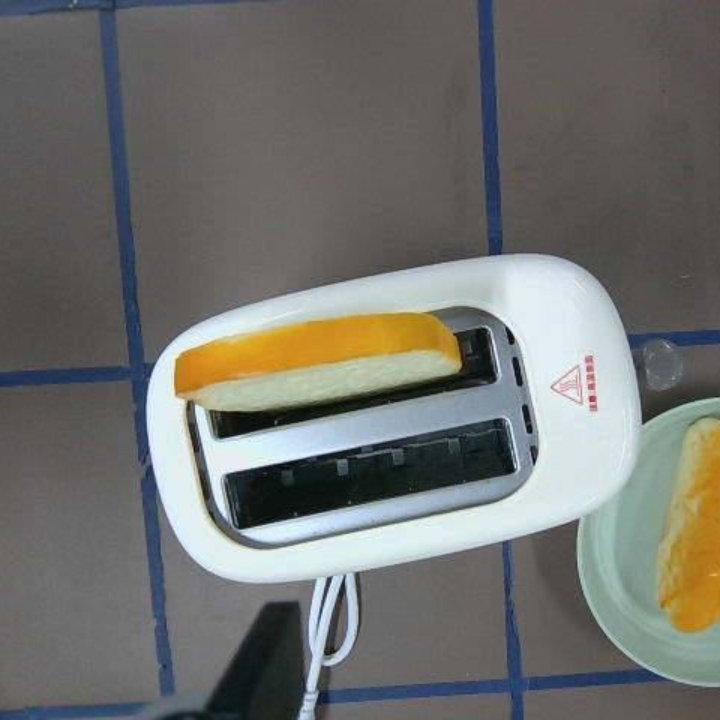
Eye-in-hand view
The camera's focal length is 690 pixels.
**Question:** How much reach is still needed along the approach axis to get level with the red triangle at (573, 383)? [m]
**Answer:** ~0.15 m

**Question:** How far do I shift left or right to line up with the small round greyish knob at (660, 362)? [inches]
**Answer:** right 5 in

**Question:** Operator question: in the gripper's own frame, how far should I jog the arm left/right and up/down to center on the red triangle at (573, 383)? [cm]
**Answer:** right 4 cm, up 3 cm

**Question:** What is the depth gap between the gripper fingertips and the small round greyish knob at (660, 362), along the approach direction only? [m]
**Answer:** ~0.32 m

